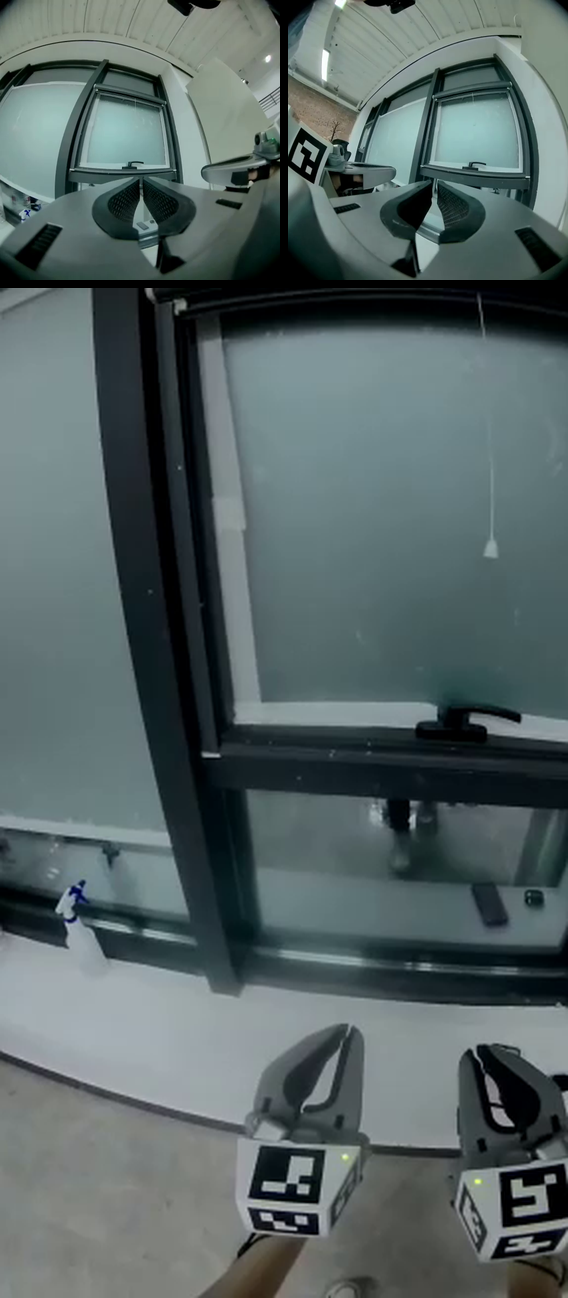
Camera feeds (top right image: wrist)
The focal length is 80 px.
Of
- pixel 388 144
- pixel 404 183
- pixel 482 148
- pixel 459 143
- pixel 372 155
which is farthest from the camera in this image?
pixel 372 155

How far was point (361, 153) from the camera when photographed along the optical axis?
82.99 inches

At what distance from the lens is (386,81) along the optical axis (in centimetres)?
159.0

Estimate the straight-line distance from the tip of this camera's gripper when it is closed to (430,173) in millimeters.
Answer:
624

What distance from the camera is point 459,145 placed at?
0.684 m

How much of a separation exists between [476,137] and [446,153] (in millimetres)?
299

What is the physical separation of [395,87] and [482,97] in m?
1.809

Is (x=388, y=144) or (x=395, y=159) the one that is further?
(x=388, y=144)

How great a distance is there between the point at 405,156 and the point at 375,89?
225.7 cm

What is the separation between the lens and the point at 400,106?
5.364 feet

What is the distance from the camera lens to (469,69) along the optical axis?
0.946 metres

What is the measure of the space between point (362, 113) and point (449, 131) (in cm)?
288.2

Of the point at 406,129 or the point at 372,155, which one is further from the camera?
the point at 372,155

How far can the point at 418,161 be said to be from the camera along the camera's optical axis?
732 mm

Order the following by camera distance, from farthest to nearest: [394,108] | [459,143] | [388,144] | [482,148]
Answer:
[394,108], [388,144], [459,143], [482,148]

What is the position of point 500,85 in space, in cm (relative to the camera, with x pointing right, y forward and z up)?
(65.3, 50.4, 50.6)

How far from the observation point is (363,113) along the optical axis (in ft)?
7.497

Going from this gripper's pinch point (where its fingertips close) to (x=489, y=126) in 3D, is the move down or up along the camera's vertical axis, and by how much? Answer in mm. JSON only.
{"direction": "up", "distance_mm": 167}

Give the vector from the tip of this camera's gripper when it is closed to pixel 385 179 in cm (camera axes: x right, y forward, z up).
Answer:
(-8.5, 3.9, -2.3)

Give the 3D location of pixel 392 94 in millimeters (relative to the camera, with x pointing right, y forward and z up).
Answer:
(-905, 1877, 1137)

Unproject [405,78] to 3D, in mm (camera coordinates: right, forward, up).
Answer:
(-463, 1427, 1236)

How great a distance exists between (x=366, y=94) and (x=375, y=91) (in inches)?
32.67

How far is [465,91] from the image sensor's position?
2.292ft

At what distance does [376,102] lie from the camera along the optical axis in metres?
2.270

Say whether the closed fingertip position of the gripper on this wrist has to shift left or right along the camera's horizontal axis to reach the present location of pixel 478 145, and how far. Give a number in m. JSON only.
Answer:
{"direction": "right", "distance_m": 0.400}

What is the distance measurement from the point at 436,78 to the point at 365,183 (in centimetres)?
136.0

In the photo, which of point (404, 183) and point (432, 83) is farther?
point (432, 83)
